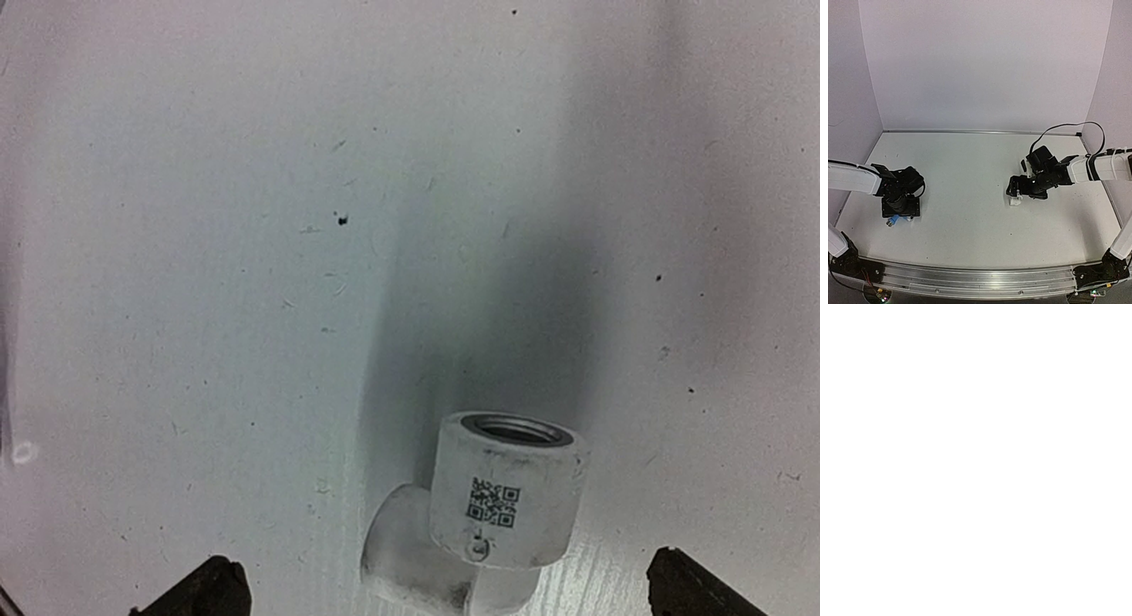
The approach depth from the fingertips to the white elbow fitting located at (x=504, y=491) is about 1.5 centimetres.
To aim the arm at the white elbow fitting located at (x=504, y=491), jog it 1.1 centimetres to the right and 1.4 centimetres up.
